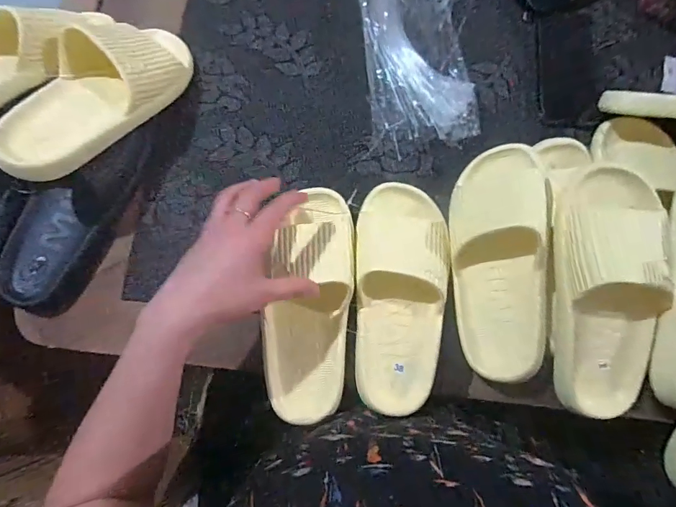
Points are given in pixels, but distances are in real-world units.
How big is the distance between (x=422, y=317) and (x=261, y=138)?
0.971ft

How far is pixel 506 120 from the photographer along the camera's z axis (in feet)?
1.770

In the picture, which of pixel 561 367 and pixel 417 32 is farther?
pixel 417 32

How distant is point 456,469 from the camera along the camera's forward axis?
26.7cm

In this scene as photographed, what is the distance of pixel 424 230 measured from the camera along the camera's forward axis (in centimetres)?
45.2

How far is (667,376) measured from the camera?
419 millimetres

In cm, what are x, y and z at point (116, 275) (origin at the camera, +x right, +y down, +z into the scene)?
(-25.6, 2.5, 47.6)

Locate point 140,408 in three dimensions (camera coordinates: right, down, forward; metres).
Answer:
(-0.161, 0.126, 0.334)

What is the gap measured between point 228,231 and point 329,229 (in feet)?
0.379

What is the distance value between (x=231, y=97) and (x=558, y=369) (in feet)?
1.634

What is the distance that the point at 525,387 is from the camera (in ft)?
1.455

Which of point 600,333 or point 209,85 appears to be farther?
point 209,85

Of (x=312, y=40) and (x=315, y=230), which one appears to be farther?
(x=312, y=40)

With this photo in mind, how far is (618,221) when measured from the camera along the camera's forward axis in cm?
41.0

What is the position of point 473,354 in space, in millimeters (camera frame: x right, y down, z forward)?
(143, 108, 440)

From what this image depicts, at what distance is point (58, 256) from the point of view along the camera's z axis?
0.473 m

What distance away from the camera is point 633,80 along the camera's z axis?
565mm

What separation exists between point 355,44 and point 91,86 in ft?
1.025

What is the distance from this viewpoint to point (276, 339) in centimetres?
44.5

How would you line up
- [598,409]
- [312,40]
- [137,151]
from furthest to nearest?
[312,40]
[137,151]
[598,409]

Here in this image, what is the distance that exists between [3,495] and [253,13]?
0.691 meters

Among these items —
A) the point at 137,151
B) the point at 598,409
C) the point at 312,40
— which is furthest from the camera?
the point at 312,40

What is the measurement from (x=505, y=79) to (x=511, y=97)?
0.087 feet
